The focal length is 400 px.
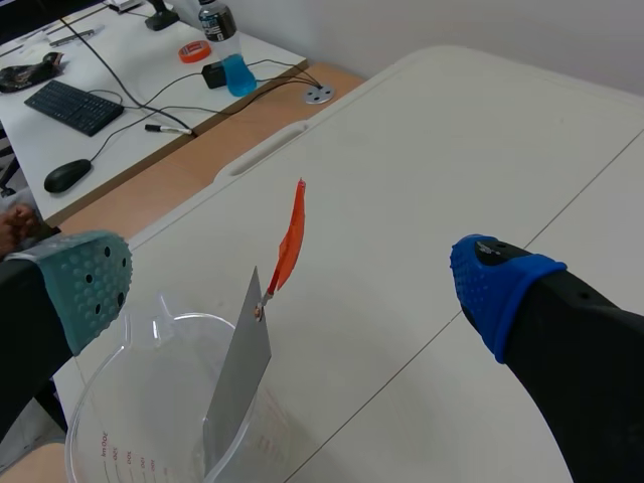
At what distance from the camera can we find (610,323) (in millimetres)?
65

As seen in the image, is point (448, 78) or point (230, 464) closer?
point (230, 464)

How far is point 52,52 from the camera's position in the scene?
4.174 ft

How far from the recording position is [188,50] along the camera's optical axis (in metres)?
1.109

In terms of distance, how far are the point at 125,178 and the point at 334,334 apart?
72.5 cm

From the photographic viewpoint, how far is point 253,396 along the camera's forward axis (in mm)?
169

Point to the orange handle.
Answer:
(289,243)

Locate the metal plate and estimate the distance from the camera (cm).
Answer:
[236,388], 16.8 cm

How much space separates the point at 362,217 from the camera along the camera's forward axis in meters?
0.346

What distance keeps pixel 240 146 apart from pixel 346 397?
2.154 feet

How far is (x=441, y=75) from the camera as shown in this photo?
1.479ft

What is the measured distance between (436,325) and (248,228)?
0.613 feet

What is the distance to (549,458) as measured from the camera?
0.706 feet

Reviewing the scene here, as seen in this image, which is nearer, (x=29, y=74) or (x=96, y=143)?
(x=96, y=143)

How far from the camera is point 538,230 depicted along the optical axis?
30.4cm

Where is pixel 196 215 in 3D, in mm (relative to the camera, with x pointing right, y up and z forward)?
(-128, 23, 384)

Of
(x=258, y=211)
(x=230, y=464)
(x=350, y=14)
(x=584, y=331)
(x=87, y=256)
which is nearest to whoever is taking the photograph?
(x=584, y=331)

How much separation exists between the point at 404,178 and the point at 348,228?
0.244 ft

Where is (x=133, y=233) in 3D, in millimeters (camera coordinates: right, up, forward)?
(-353, 9, 711)
